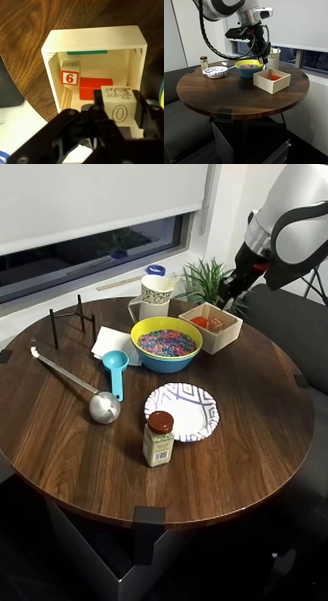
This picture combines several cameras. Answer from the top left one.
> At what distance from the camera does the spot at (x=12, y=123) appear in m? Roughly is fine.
1.06
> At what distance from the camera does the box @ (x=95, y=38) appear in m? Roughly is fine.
0.23
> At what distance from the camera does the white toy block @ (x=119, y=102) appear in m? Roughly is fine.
0.15
